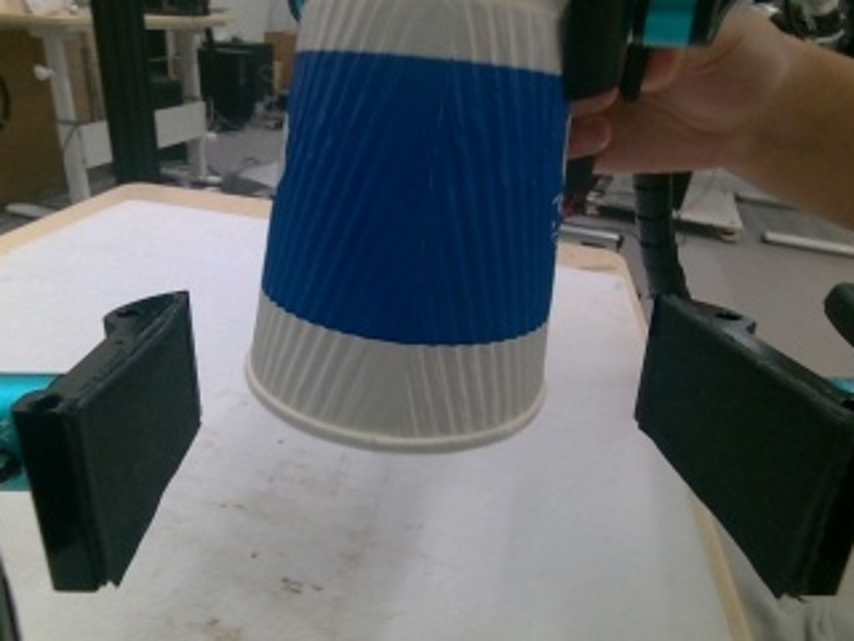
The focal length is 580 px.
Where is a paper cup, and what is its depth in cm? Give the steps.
Location: (398, 353)
Endpoints: (276, 207), (555, 233)
Apparent size = sqrt((555 - 276)**2 + (233 - 207)**2) = 280 px
Real size ~ 5.8 cm
Depth = focal length * real size / apparent size = 580 * 5.8 / 280 = 12.0 cm
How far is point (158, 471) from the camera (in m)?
0.09
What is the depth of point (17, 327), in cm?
37.7
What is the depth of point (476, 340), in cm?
11.4
